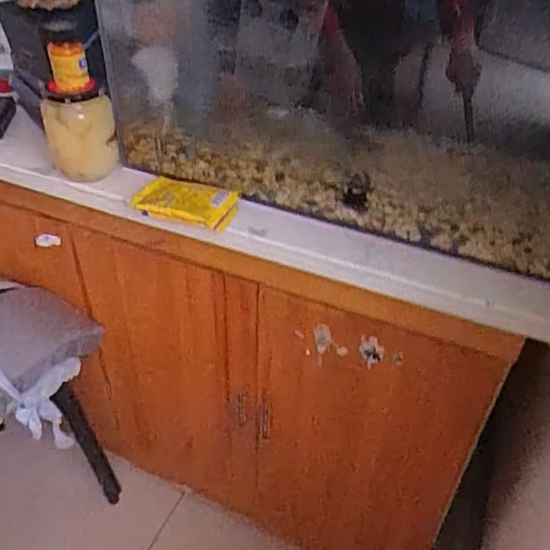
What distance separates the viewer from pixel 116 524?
1.156 m

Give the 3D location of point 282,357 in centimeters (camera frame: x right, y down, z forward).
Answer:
(1.1, 12.5, 83.7)

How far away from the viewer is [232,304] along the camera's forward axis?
0.830 meters

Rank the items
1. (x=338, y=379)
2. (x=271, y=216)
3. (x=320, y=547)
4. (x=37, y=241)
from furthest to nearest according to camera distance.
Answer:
(x=320, y=547) > (x=37, y=241) > (x=338, y=379) > (x=271, y=216)

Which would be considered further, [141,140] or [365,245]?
[141,140]

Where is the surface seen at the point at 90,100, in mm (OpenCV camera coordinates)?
(-225, -212, 675)

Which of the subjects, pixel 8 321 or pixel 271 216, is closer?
pixel 271 216

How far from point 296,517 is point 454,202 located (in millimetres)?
736

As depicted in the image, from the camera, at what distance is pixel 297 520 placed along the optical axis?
1.091 meters

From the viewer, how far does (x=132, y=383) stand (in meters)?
1.110

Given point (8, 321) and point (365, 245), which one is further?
point (8, 321)

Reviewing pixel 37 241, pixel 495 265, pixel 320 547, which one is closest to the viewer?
pixel 495 265

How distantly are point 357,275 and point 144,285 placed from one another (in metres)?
0.412

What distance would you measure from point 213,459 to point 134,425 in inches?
7.26

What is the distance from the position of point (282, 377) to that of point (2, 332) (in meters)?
0.430

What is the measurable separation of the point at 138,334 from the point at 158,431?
0.250 metres

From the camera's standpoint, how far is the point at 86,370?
112.2cm

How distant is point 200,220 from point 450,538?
785 millimetres

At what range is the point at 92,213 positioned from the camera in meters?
0.804

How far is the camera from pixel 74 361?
90.7 cm

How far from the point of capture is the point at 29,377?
837 mm

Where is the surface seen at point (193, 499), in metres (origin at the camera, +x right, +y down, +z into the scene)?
(-0.172, 0.474, 1.167)

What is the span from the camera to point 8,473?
1.228 metres
